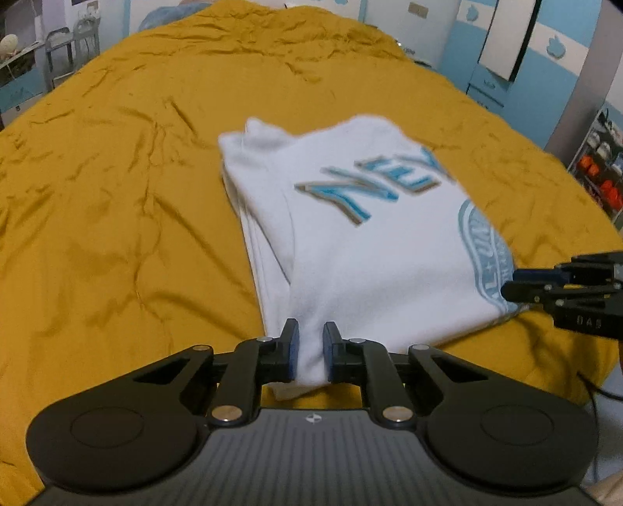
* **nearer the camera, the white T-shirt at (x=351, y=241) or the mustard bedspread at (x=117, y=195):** white T-shirt
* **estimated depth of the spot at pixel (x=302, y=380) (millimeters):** 136
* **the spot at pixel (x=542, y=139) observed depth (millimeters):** 1158
